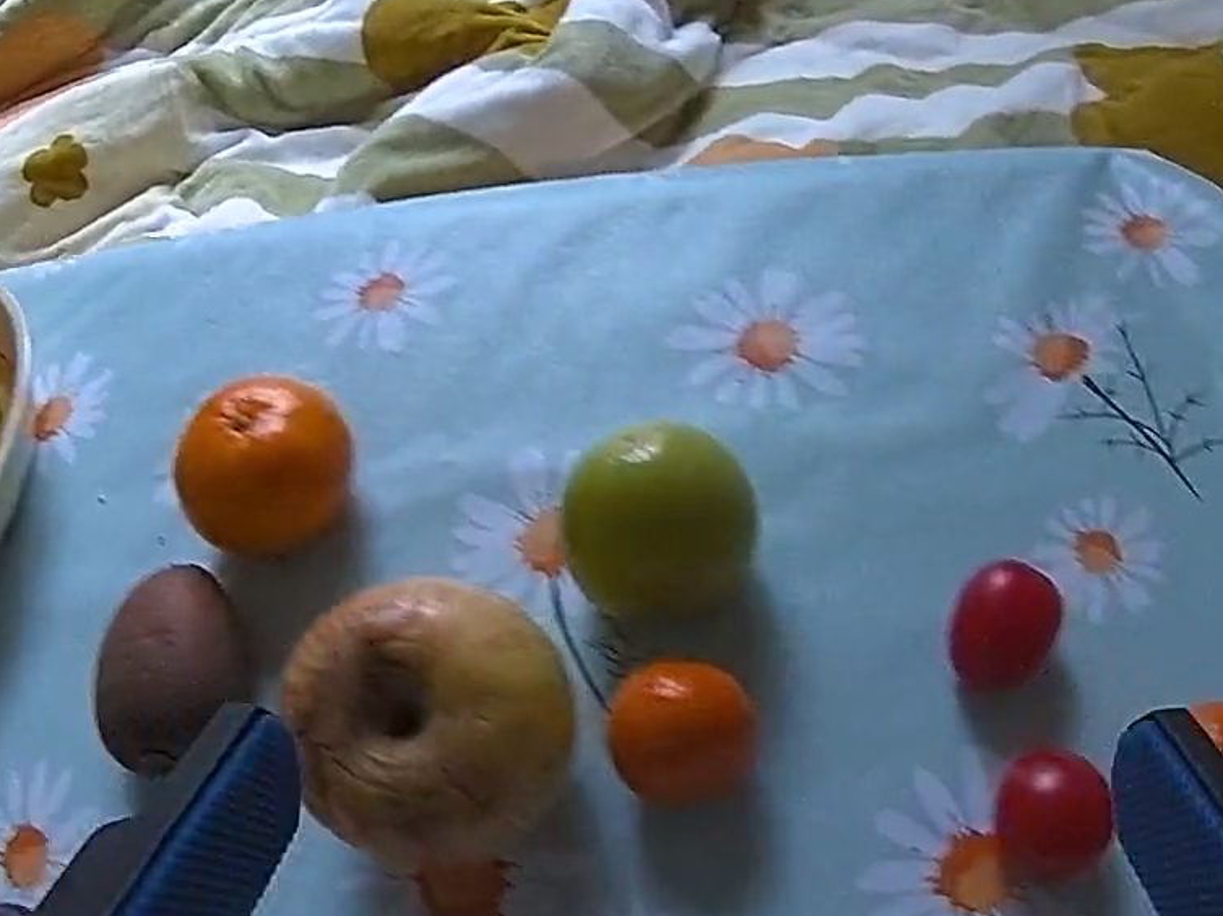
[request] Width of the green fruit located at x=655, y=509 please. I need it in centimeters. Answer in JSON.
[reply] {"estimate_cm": 5.0}
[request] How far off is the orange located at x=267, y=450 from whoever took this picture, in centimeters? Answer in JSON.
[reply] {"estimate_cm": 27.5}
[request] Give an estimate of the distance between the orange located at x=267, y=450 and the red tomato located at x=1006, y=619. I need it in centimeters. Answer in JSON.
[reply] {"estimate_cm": 21.2}
